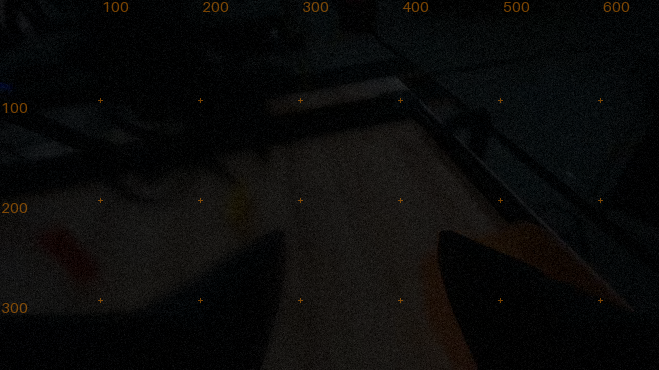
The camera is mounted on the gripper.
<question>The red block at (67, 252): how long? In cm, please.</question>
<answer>Around 7.9 centimeters long.</answer>
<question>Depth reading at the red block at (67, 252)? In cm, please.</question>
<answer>36.0 centimeters.</answer>
